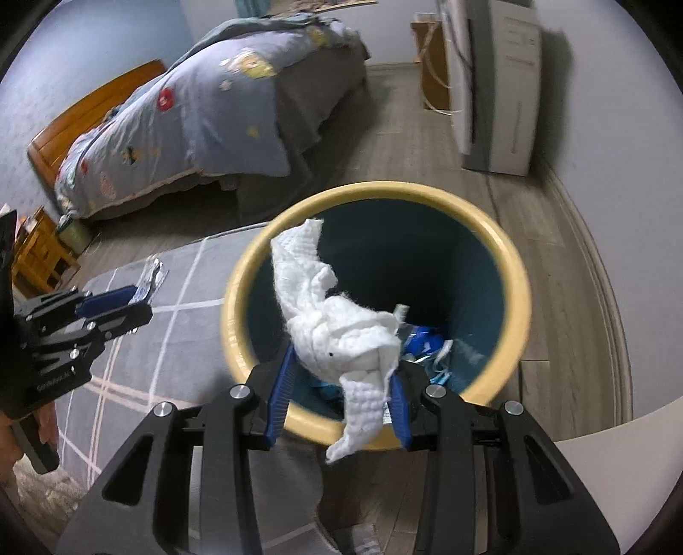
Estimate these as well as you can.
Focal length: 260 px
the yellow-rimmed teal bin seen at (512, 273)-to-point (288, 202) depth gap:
56.4 centimeters
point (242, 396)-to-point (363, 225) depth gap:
23.4 centimeters
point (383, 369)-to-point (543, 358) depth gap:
25.6 centimeters
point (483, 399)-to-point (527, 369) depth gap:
21.9 centimeters
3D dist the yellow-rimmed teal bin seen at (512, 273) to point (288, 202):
67.1 centimeters
